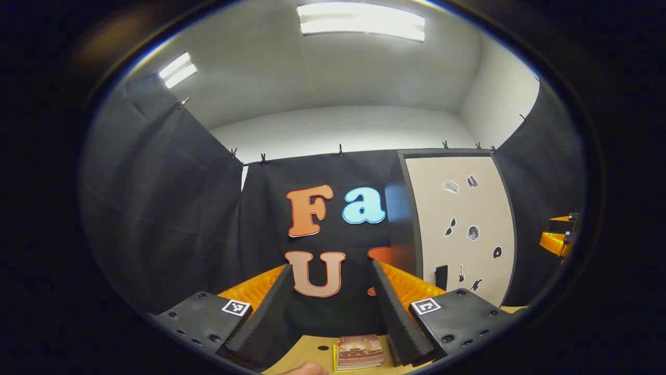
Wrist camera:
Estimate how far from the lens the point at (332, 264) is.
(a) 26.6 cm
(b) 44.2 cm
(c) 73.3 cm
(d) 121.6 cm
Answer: (c) 73.3 cm
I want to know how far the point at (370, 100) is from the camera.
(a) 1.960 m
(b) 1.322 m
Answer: (a) 1.960 m
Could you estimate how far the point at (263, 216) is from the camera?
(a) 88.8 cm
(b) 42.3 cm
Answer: (a) 88.8 cm
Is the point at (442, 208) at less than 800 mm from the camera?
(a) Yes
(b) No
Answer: (a) Yes
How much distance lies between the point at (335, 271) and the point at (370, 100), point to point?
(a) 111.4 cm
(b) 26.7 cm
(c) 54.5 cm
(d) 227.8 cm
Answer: (d) 227.8 cm
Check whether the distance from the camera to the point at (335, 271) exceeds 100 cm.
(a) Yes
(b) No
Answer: (b) No
